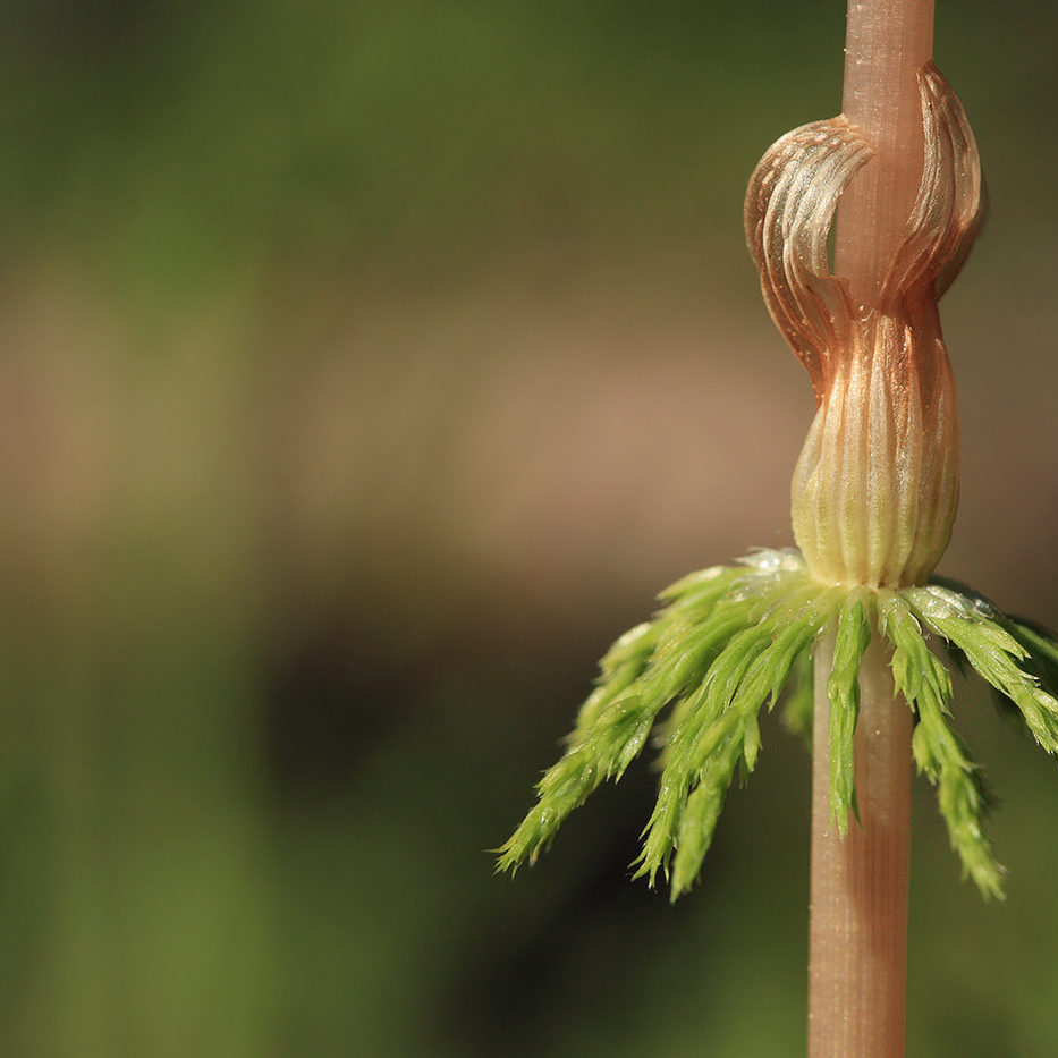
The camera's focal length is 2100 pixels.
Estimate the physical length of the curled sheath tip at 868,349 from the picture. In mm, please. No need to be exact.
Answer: 20 millimetres.
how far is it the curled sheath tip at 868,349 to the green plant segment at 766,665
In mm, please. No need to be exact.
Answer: 13 millimetres.
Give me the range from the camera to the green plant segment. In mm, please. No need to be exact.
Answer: 80 millimetres.
